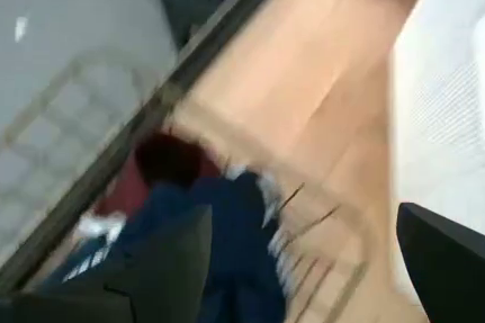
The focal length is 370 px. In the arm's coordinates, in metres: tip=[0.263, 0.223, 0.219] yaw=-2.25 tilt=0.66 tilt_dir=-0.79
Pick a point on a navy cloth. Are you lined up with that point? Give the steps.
Navy cloth: at (244, 296)
Spot straight below the gripper: (270, 241)
Gap right in the image ≈ -0.015 m
Gap up in the image ≈ -0.030 m
Image right, in the arm's axes = (cos(yaw), sin(yaw)) = (cos(-2.25), sin(-2.25)) = (-0.628, -0.778)
Image up, in the arm's axes = (-sin(yaw), cos(yaw)) = (0.778, -0.628)
Move = gap right × image right + gap up × image up = -0.015 × (-0.628, -0.778) + (-0.030) × (0.778, -0.628) = (-0.014, 0.031) m
Goal = tip + move = (0.263, 0.223) + (-0.014, 0.031) = (0.249, 0.254) m
Distance to move = √((-0.014)² + 0.031²) = 0.034 m
Lined up (within 0.02 m)? 0.034 ≥ 0.02, so no
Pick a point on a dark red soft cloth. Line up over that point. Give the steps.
Dark red soft cloth: at (173, 160)
Spot straight below the gripper: (270, 241)
Gap right in the image ≈ -0.063 m
Gap up in the image ≈ 0.053 m
Image right, in the arm's axes = (cos(yaw), sin(yaw)) = (cos(-2.25), sin(-2.25)) = (-0.628, -0.778)
Image up, in the arm's axes = (-sin(yaw), cos(yaw)) = (0.778, -0.628)
Move = gap right × image right + gap up × image up = -0.063 × (-0.628, -0.778) + 0.053 × (0.778, -0.628) = (0.081, 0.016) m
Goal = tip + move = (0.263, 0.223) + (0.081, 0.016) = (0.344, 0.239) m
Distance to move = √(0.081² + 0.016²) = 0.083 m
Already lined up (within 0.02 m)? 0.083 ≥ 0.02, so no
